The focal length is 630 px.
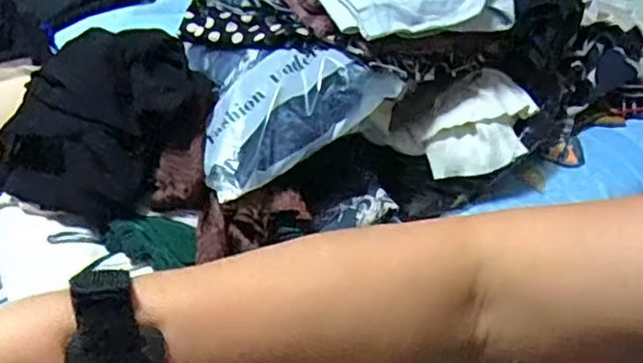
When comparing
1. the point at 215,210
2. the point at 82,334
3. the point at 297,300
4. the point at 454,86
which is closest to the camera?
the point at 82,334

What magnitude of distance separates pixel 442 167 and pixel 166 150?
0.329 m

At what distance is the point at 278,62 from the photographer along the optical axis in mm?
710

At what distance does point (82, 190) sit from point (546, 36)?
2.064ft

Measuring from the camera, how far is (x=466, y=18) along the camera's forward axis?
28.79 inches

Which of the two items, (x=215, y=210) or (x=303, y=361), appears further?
(x=215, y=210)

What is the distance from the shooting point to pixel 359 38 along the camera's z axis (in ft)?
2.188

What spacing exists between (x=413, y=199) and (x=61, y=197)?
0.405 meters

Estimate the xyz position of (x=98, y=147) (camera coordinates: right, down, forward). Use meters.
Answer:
(-0.239, -0.037, 0.682)

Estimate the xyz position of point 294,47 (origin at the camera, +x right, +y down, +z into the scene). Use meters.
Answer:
(-0.030, -0.151, 0.707)

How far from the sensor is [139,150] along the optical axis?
27.60 inches

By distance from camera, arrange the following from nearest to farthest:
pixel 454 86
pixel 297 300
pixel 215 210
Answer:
pixel 297 300 < pixel 215 210 < pixel 454 86

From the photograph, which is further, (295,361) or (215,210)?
(215,210)

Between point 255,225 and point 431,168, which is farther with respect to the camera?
point 431,168

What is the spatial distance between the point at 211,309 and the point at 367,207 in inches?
19.62

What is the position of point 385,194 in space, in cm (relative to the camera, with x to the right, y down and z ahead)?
(7.8, 1.5, 75.3)

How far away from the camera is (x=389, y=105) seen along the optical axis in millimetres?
737

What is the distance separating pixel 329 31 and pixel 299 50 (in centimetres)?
4.6

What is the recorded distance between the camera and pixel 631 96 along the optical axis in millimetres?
922

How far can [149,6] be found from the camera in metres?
1.149

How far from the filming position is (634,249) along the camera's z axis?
0.804ft

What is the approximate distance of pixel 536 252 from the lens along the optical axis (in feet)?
0.889

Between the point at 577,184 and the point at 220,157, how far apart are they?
48.2cm
